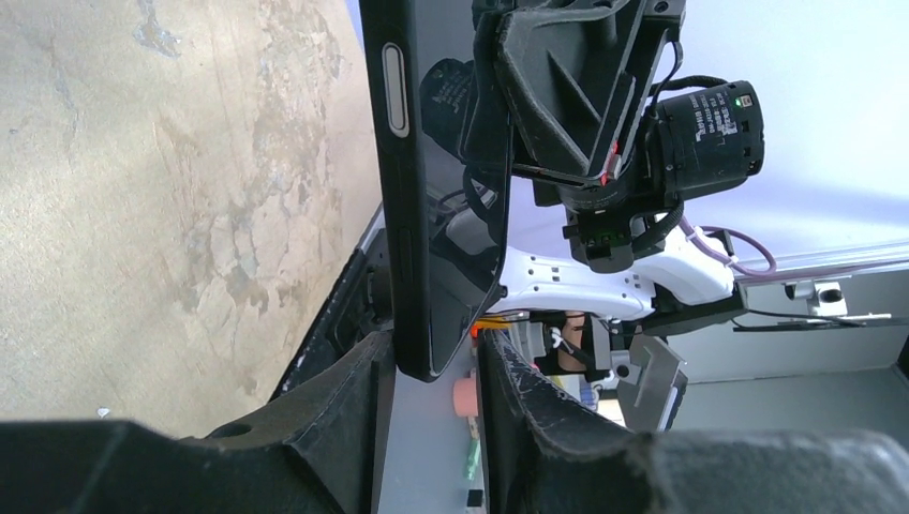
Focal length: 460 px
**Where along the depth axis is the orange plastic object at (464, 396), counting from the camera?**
It's 0.800 m away.

